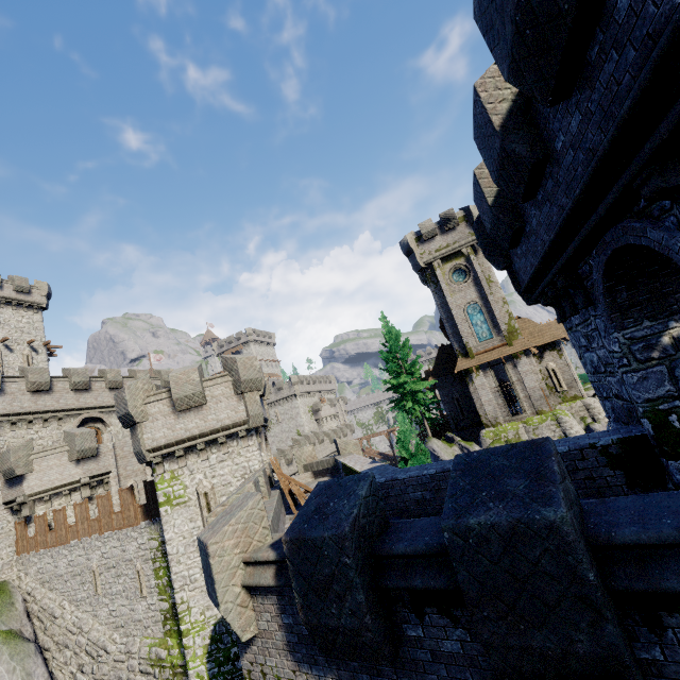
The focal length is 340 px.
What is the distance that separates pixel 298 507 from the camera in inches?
575

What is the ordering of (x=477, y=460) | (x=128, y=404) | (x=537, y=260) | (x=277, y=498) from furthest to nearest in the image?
1. (x=128, y=404)
2. (x=277, y=498)
3. (x=537, y=260)
4. (x=477, y=460)

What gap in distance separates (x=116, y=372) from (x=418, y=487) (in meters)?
32.8

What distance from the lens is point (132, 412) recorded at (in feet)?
51.8

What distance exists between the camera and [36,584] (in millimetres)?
21172

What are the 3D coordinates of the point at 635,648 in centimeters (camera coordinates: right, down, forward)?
(297, 310, 342)

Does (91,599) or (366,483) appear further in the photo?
(91,599)

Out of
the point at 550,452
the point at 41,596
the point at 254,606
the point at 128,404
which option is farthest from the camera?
the point at 41,596

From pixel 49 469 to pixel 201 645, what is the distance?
16448 millimetres

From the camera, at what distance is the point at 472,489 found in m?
4.31

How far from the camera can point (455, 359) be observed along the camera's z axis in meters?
35.4

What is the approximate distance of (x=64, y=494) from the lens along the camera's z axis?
22797 millimetres

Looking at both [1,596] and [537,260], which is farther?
[1,596]

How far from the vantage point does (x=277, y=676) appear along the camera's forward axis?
6.17m

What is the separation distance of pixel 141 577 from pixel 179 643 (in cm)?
376

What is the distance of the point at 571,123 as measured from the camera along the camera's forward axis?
433 cm

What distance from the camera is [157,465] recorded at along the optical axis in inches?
632

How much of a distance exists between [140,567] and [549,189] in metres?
24.1

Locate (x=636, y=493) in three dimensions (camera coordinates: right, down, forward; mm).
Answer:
(5671, 2932, 6492)

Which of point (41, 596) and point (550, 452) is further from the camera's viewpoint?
point (41, 596)

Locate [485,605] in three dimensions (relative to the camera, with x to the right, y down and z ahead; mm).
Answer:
(1605, 2934, 3764)

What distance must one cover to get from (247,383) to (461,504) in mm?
14214

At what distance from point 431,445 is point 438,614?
27320 mm
